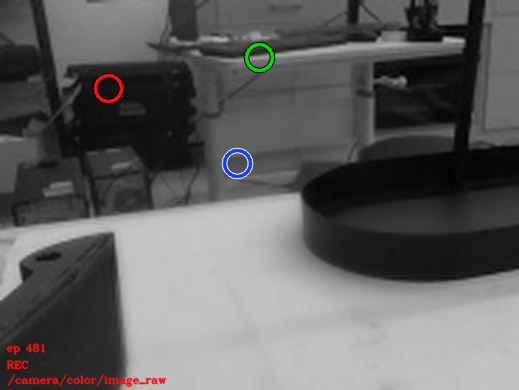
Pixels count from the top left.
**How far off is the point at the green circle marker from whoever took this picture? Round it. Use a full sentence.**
From where the picture was taken, the point at the green circle marker is about 1.5 metres away.

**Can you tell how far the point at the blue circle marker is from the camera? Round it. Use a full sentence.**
The point at the blue circle marker sits 2.8 metres from the camera.

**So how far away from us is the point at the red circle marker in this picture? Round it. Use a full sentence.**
The distance between the lens and the point at the red circle marker is 2.7 metres.

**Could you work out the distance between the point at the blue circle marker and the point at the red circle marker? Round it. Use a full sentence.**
The point at the red circle marker lies at a distance from the point at the blue circle marker of about 0.6 metres.

